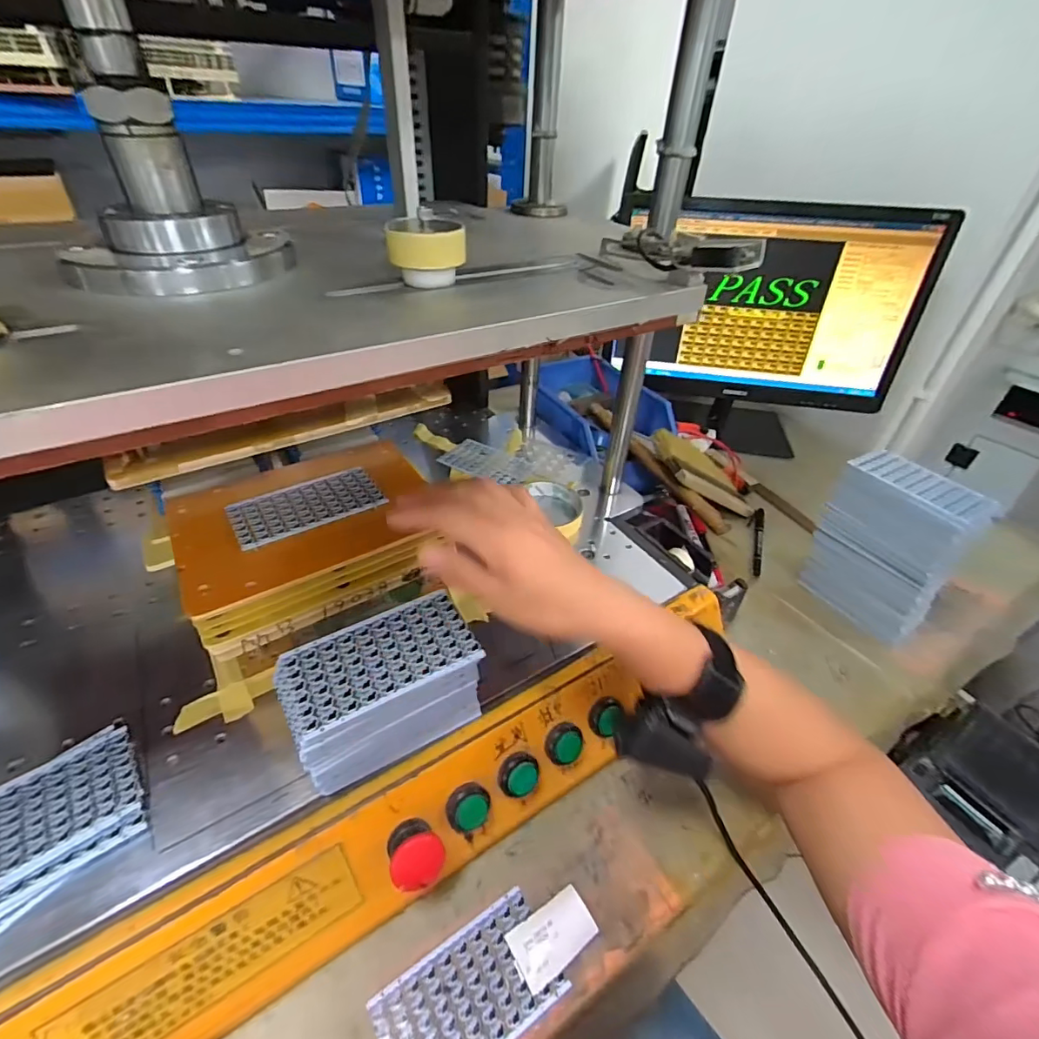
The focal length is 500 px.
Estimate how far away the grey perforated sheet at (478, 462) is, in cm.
63.3
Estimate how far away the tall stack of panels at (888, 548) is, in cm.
53.1
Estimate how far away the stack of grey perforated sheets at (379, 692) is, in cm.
34.3
